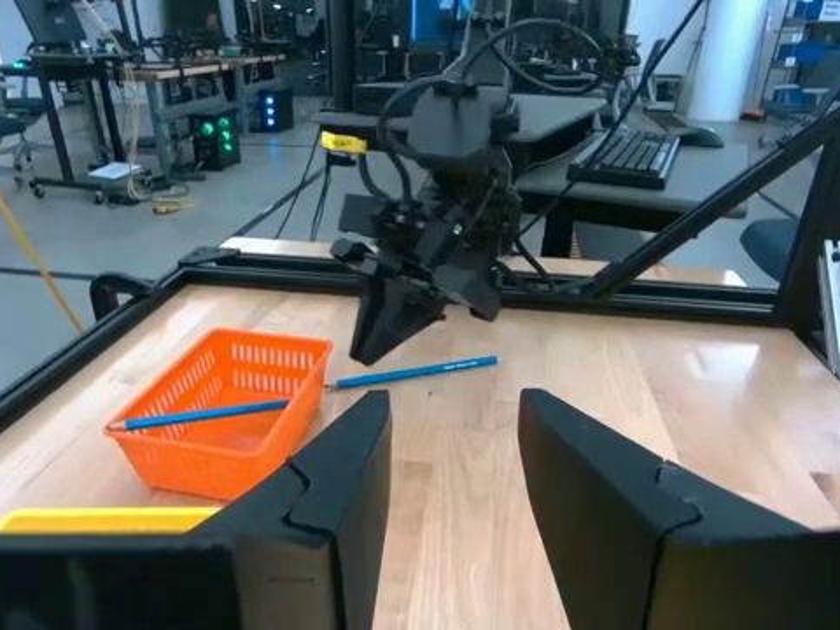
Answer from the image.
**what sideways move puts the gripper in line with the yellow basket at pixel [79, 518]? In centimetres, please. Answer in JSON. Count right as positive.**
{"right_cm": -19.1}

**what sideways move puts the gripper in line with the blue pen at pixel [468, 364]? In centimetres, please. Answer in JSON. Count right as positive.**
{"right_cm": 4.6}

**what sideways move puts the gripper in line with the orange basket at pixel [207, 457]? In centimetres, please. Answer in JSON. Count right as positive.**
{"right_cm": -14.1}

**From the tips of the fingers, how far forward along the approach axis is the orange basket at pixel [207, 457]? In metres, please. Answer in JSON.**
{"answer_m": 0.214}

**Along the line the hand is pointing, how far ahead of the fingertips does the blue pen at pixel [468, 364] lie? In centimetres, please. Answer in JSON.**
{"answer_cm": 40.6}

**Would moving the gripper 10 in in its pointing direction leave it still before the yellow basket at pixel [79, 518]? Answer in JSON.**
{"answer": false}

